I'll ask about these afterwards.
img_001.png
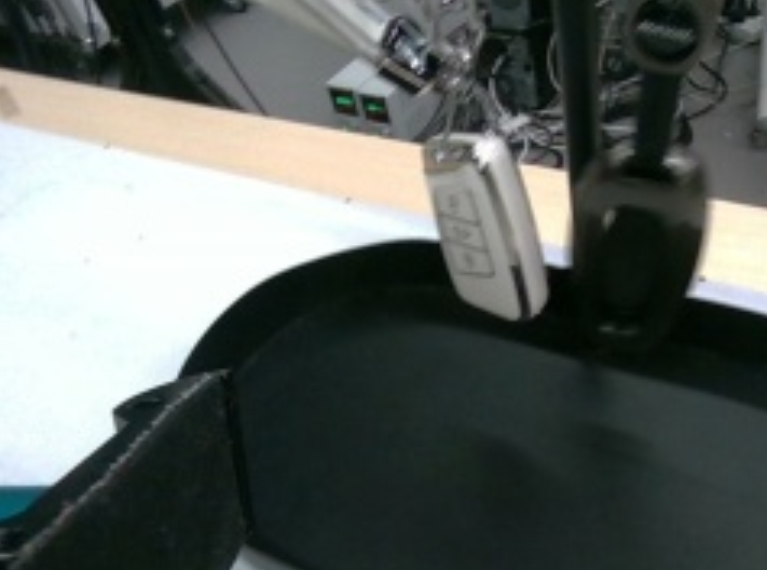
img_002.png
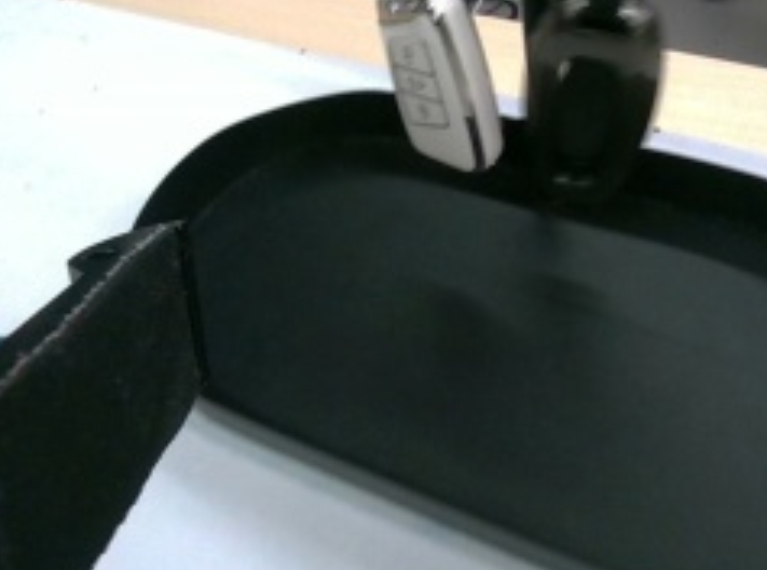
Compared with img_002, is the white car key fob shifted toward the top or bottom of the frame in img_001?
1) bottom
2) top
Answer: 1
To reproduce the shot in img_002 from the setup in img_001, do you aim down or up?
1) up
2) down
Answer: 2
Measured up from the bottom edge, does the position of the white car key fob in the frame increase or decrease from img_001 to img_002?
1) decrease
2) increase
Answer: 2
